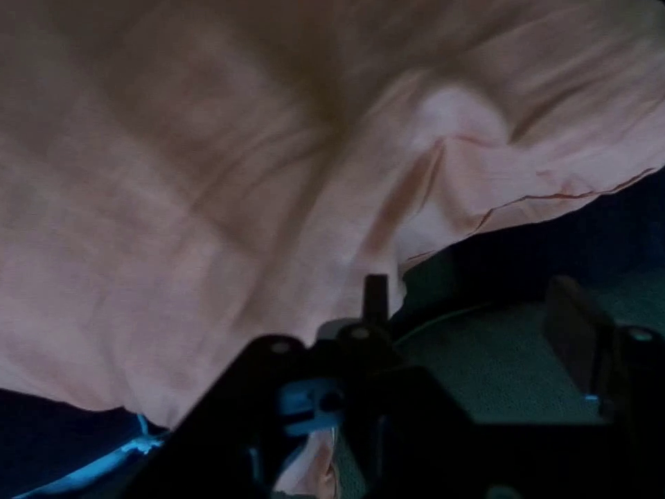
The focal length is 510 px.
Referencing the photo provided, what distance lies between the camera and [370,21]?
0.610 ft

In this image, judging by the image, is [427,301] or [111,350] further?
[427,301]

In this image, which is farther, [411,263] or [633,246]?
[633,246]

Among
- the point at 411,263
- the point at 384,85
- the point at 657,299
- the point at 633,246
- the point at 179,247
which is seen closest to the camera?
the point at 384,85

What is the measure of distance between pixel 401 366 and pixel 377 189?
4.34 inches

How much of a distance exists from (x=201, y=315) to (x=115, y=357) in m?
0.04

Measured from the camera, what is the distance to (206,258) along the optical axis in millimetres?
212

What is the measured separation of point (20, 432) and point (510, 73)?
0.30 m

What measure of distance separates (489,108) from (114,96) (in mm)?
140

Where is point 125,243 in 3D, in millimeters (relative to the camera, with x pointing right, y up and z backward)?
(-81, 2, -208)

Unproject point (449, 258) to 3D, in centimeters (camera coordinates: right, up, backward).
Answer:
(11.7, -0.9, -49.9)

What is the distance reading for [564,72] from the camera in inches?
8.11

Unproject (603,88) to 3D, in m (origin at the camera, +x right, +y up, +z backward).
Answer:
(0.116, 0.069, -0.210)

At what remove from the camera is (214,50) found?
0.19 meters

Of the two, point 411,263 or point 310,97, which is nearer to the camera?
point 310,97

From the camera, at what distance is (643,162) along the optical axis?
24.1 centimetres

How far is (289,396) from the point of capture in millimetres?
112

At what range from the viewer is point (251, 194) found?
7.98 inches

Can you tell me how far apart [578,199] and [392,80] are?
5.68 inches

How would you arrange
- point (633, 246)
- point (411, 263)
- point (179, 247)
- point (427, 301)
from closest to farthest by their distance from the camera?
point (179, 247), point (411, 263), point (633, 246), point (427, 301)

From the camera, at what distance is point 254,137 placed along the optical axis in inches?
7.69

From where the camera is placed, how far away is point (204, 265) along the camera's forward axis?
213 mm

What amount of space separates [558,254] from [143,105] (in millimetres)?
340
